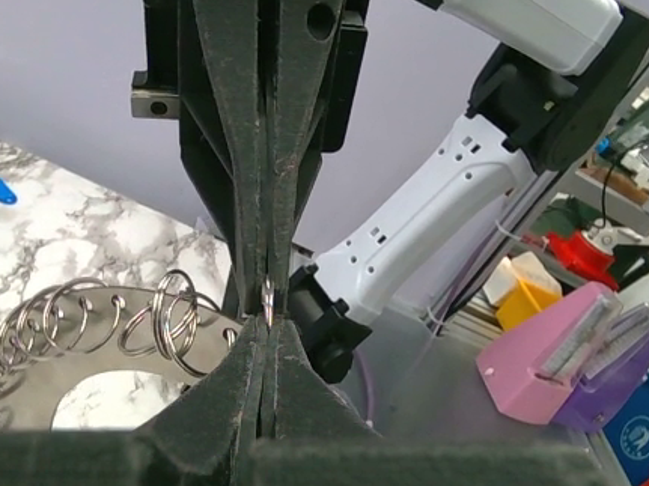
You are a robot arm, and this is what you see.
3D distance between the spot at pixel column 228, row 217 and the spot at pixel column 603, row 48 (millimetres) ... 351
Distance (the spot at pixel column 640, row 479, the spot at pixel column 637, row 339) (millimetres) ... 1493
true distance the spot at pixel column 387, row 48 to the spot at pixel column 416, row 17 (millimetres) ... 48
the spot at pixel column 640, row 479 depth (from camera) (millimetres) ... 1981
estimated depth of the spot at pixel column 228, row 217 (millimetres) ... 189
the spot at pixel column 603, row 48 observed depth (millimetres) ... 425
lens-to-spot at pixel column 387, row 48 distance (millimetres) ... 723
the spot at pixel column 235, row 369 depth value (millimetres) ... 107
